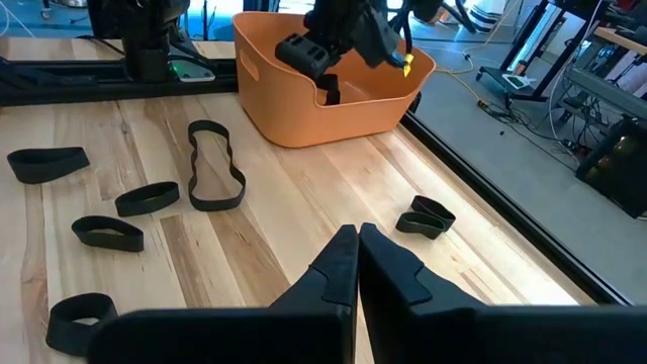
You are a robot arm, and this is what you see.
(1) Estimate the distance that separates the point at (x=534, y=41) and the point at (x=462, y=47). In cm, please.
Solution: about 79 centimetres
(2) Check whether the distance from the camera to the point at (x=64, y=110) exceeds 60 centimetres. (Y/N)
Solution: N
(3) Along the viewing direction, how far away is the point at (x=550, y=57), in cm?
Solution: about 349 centimetres
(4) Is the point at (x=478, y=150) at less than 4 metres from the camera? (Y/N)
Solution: Y
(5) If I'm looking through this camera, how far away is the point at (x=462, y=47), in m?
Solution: about 3.97 metres
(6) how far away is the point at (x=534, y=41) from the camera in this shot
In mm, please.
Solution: about 3397 millimetres
